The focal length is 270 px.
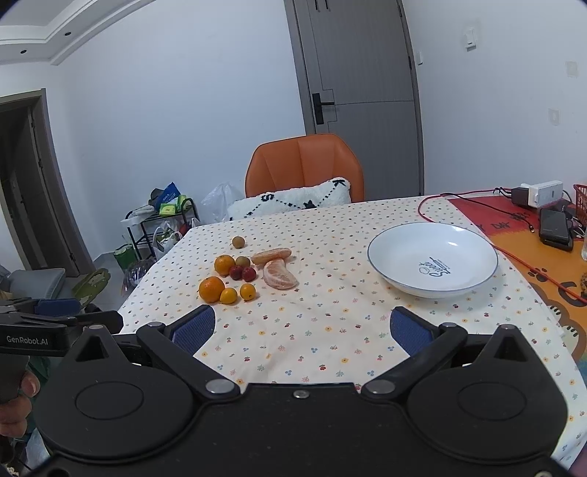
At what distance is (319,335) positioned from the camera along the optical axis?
12.41 inches

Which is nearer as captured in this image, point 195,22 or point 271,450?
point 271,450

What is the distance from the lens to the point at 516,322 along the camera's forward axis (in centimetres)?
26.1

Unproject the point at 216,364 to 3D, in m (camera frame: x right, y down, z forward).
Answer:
(-0.103, 0.148, 0.298)

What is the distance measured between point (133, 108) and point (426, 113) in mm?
2348

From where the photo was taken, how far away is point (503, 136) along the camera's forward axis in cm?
87.8

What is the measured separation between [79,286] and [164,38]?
2432 millimetres

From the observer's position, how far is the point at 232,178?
2082 millimetres

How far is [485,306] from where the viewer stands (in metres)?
0.302

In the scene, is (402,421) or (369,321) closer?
(402,421)

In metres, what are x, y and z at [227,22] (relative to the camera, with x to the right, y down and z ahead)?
(-0.559, -1.662, 1.513)

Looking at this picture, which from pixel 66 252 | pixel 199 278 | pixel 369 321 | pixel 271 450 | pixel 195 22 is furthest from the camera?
pixel 66 252

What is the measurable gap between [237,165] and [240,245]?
1621mm

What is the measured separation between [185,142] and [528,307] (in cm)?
227.1

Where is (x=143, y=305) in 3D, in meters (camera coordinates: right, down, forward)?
(-0.288, 0.115, 0.430)

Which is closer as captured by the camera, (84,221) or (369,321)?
(369,321)

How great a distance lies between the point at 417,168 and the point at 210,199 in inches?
63.02

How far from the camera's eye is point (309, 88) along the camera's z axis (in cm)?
175.3

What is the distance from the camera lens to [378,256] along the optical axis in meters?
0.416

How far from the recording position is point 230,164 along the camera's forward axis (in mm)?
2037

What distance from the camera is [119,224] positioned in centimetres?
228.4

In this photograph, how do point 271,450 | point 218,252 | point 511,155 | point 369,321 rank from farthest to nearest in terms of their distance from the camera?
point 511,155 → point 218,252 → point 369,321 → point 271,450

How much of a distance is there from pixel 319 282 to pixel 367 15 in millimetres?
2071
